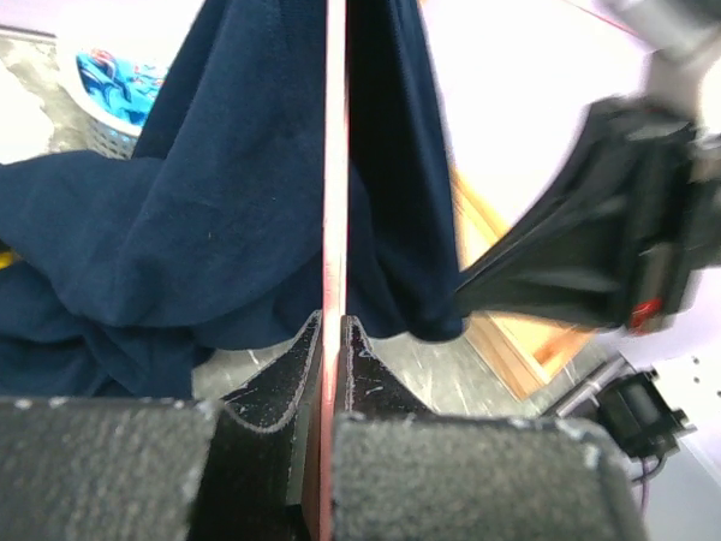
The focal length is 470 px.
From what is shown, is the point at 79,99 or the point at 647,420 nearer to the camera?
the point at 79,99

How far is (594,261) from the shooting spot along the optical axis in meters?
0.221

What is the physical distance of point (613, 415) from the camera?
52.7 centimetres

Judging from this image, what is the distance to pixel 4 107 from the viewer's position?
1.248 feet

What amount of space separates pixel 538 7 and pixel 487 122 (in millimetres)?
209

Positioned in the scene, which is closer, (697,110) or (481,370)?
(697,110)

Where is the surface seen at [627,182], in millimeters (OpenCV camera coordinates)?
(112, -37, 196)

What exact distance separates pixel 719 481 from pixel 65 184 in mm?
931

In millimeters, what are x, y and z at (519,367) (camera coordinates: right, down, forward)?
(202, 123, 597)

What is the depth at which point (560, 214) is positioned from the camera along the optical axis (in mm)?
219

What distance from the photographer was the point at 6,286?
0.314 meters

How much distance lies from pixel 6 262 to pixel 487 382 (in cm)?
52.1

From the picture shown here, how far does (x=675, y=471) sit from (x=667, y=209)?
0.674 metres

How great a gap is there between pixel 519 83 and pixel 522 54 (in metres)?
0.050

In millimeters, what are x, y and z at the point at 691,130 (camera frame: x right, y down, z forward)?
(128, -54, 181)

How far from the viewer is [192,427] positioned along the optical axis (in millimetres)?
33

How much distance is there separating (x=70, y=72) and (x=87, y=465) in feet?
1.782

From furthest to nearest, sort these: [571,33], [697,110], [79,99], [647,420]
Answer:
[571,33] > [647,420] > [79,99] > [697,110]

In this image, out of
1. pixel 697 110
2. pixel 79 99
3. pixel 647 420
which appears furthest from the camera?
pixel 647 420

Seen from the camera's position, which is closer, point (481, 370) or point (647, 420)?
point (647, 420)

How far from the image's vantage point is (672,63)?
19.2cm

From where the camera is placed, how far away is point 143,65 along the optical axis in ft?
1.970

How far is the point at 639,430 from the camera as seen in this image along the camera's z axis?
503 millimetres
